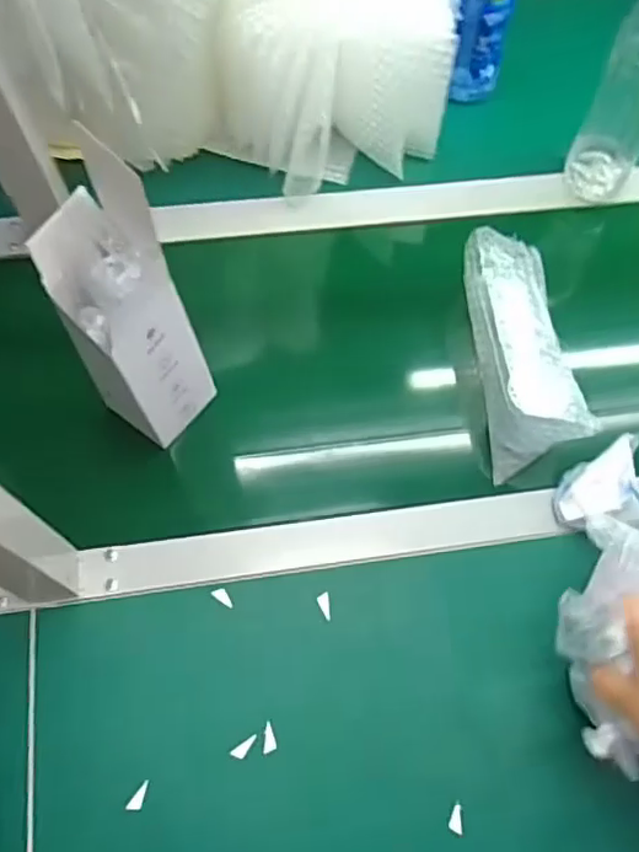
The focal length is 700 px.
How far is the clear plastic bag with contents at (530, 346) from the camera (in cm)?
62.1
